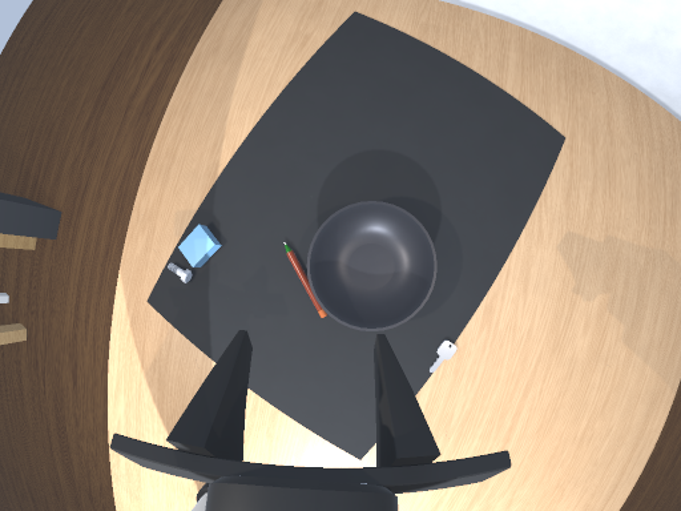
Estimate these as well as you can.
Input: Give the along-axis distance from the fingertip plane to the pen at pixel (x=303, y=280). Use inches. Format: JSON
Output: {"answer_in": 7.5}
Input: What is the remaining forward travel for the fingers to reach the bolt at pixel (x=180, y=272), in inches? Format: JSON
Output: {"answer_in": 8.0}
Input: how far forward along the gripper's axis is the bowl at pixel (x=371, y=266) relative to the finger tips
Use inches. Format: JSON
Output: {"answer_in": 7.9}
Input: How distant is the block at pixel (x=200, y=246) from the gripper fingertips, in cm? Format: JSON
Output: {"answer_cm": 30.0}
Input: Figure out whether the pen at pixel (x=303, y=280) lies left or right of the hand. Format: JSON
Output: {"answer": "left"}
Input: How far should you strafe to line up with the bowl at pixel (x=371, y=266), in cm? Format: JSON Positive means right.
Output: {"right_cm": 4.7}
